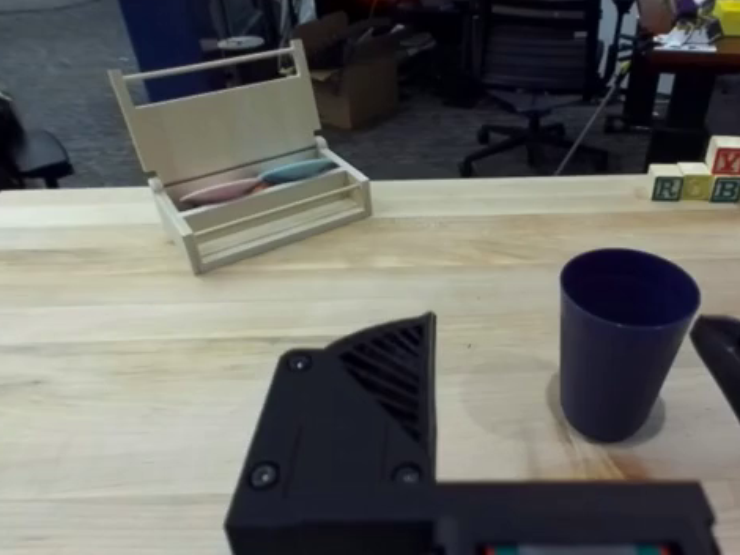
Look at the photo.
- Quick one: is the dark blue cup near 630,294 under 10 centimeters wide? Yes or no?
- Yes.
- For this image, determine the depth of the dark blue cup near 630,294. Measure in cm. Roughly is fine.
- 36 centimeters.
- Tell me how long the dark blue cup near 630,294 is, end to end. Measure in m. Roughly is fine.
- 0.11 meters.
